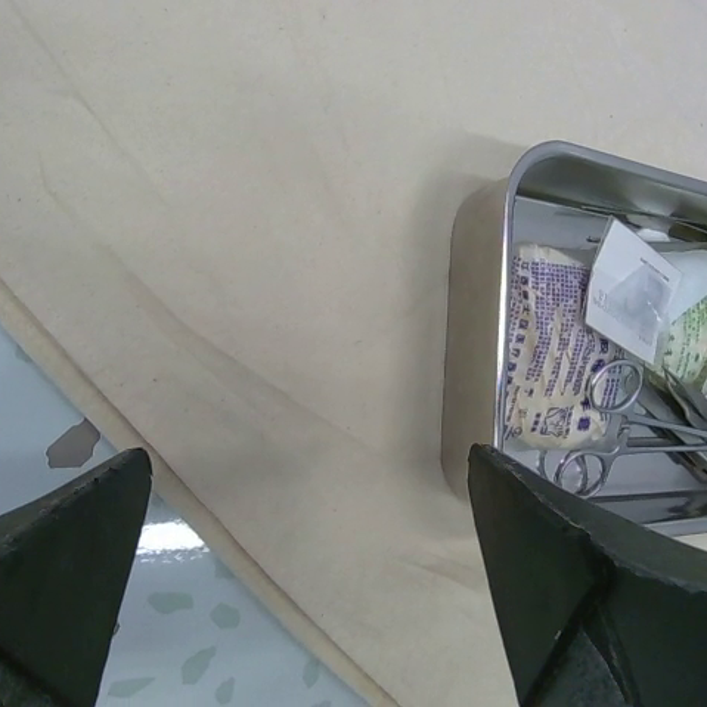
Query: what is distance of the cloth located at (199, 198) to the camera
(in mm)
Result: 210 mm
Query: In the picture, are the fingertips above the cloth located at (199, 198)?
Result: No
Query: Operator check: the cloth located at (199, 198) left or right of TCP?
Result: Left
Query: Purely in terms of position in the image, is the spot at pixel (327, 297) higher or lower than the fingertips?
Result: Higher
